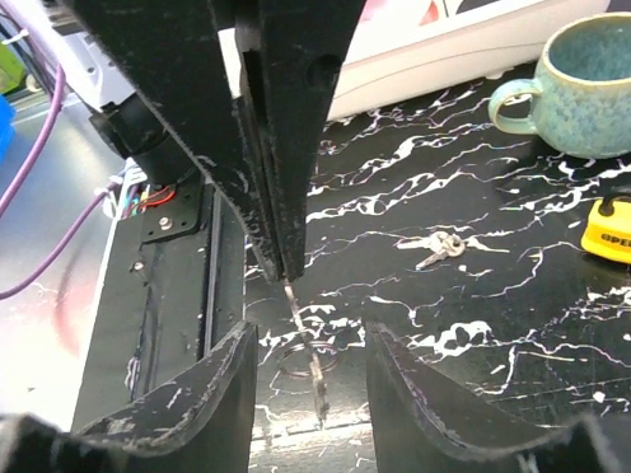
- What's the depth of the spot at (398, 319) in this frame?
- Somewhere near 39.9 cm.
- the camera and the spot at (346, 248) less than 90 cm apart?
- yep
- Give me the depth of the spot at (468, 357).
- About 36.2 cm from the camera.
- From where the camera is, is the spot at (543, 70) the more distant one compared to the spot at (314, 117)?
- yep
